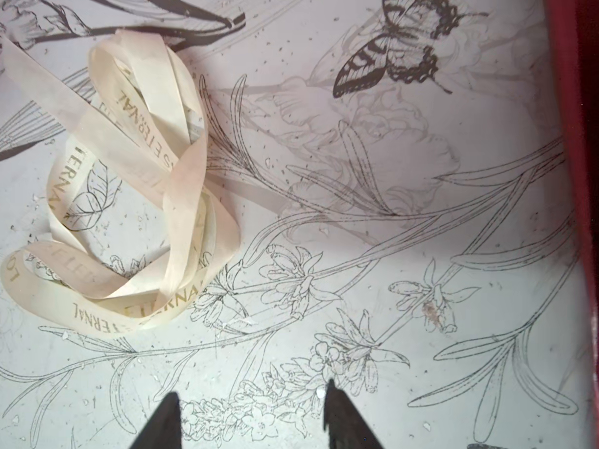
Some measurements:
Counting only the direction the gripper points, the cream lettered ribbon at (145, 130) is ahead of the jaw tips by 178 millimeters.
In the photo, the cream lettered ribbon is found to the left of the gripper.
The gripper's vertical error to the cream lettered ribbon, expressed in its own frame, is 36 millimeters up.
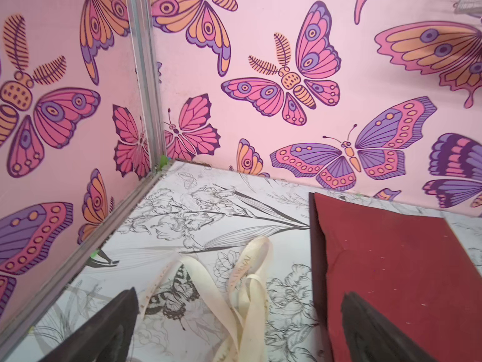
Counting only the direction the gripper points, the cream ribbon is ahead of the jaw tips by 58 millimeters.
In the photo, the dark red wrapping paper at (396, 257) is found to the right of the gripper.
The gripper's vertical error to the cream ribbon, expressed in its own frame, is 161 millimeters down.
